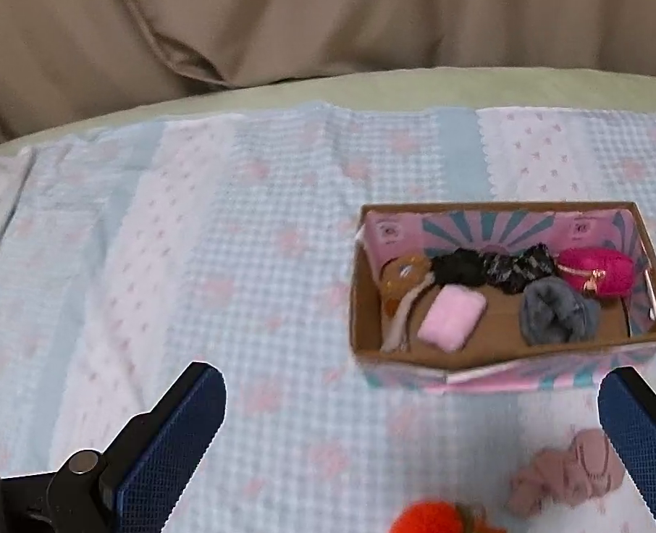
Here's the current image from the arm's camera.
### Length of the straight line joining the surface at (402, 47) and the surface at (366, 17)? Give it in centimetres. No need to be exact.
About 9 centimetres.

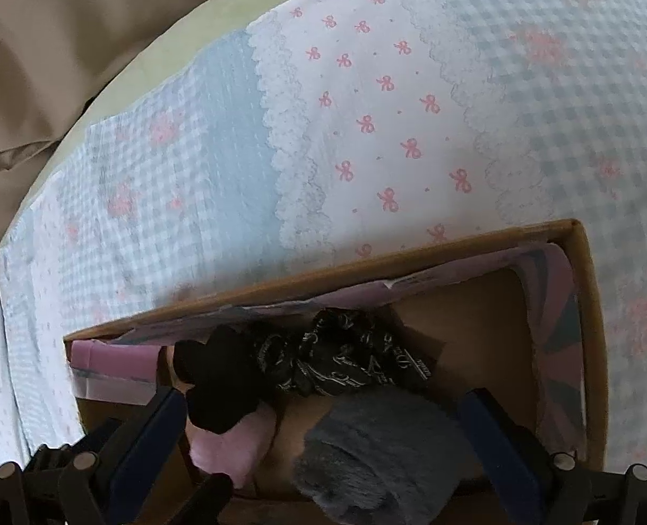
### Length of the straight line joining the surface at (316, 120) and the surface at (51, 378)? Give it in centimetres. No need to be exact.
About 58 centimetres.

